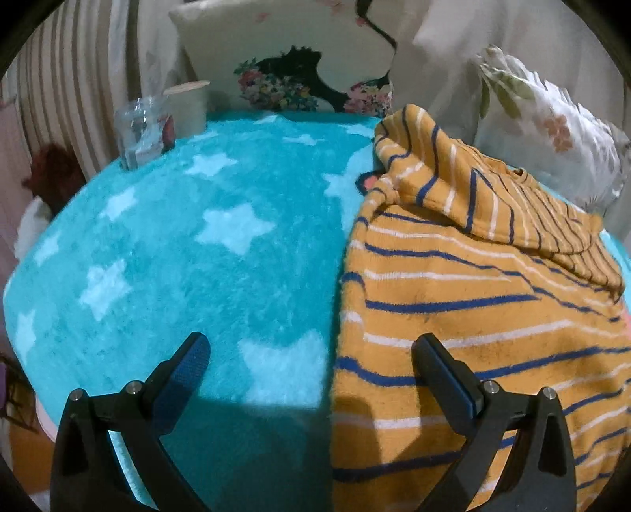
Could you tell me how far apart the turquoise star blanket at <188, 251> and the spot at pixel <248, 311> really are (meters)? 0.064 m
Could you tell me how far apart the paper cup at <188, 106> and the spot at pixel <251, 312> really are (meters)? 0.330 m
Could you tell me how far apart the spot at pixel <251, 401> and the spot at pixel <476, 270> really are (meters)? 0.143 m
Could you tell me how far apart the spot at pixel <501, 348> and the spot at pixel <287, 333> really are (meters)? 0.114 m
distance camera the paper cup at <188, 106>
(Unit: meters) 0.266 m
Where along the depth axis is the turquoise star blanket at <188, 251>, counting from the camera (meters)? 0.150 m
